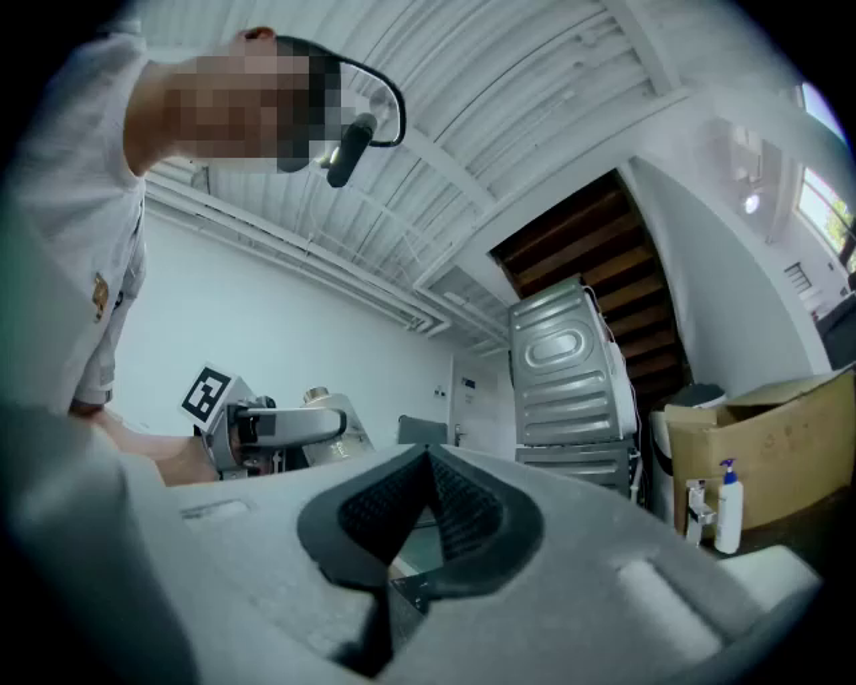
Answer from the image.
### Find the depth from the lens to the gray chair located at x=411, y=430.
Around 1952 millimetres

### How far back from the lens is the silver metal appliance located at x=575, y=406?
Around 741 millimetres

